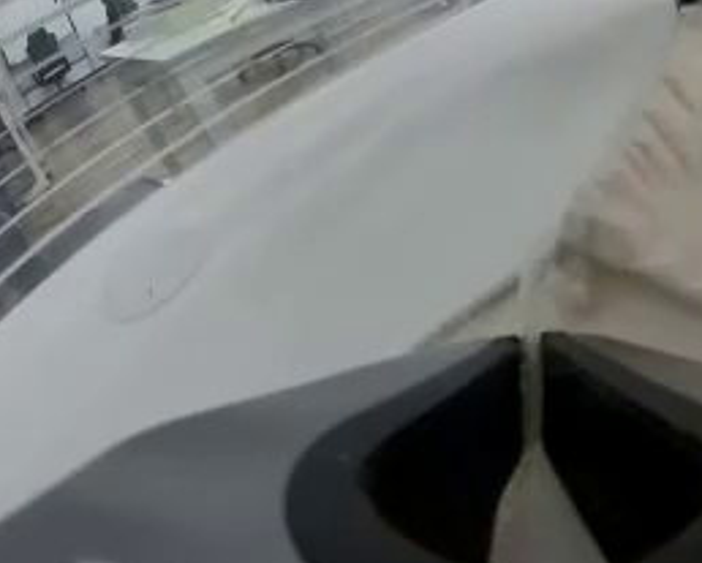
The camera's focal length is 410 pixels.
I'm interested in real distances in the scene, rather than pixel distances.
the point at (466, 254) to the point at (311, 17) straight line: 27.0 cm.
true distance the point at (221, 1) to the point at (248, 39): 3.5 cm.
camera-to-point at (221, 1) distance: 26.4 cm.
camera depth of the point at (191, 403): 15.2 cm.
the point at (248, 39) z distance from camera: 28.6 cm.
nearer to lens (the point at (504, 88) / the point at (311, 17)): The point at (504, 88).
depth at the point at (466, 254): 14.9 cm.
the point at (183, 91) distance to camera: 27.8 cm.
